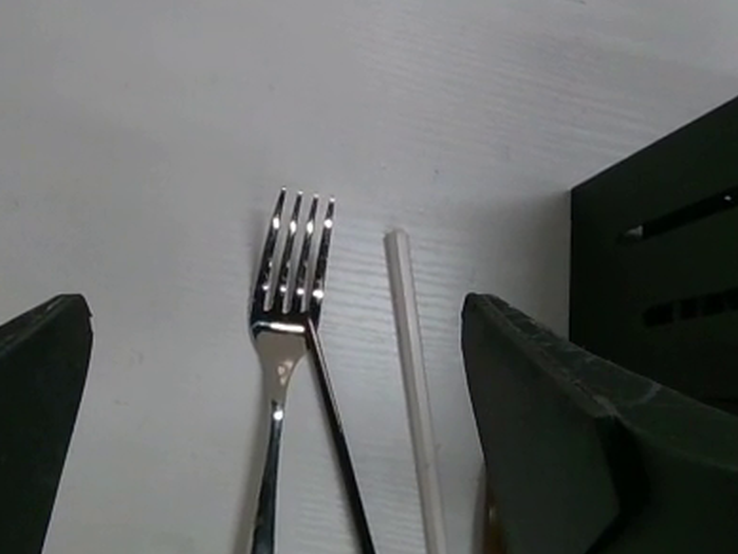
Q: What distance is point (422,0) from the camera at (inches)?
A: 12.7
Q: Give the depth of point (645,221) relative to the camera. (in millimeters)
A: 269
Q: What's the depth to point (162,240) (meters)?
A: 0.272
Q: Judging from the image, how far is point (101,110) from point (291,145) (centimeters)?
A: 7.5
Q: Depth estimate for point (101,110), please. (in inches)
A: 10.8
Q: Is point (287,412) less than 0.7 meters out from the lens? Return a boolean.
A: True
